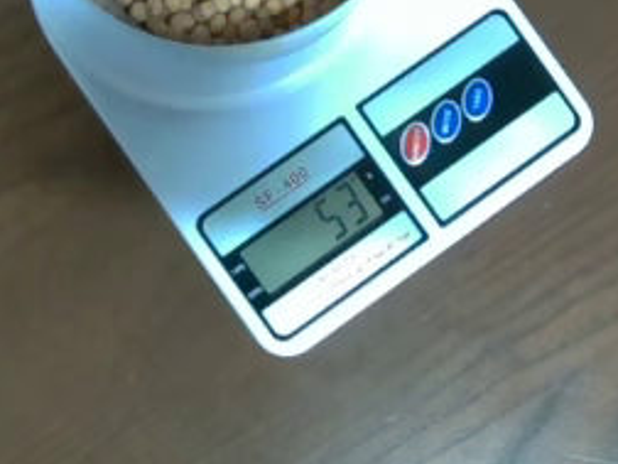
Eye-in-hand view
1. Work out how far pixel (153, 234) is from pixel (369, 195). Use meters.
Approximately 0.09 m.
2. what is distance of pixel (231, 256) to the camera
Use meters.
Approximately 0.29 m.
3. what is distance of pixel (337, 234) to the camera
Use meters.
Approximately 0.29 m.
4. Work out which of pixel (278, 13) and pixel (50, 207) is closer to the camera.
Pixel (278, 13).
